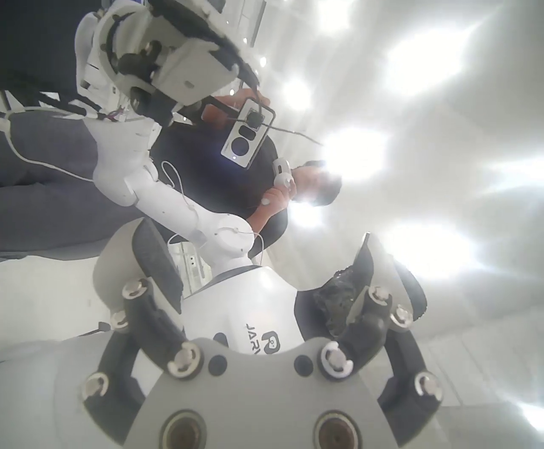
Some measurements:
Operator: For pixel <472, 248> and pixel <291, 122>, whose distance to the camera is larger?
[A] pixel <291, 122>
[B] pixel <472, 248>
Robot: A
Operator: Identify the one closer to the camera: pixel <320, 304> or pixel <141, 287>.
[A] pixel <141, 287>
[B] pixel <320, 304>
Robot: A
Operator: Which is closer to where the photo was taken from, pixel <227, 296> or pixel <403, 179>?
[A] pixel <403, 179>
[B] pixel <227, 296>
Robot: B
Operator: I want to know how far pixel <310, 229> is from the camera.
[A] 5.3 meters
[B] 24.3 meters
[C] 11.3 meters
[D] 2.5 meters
Robot: A
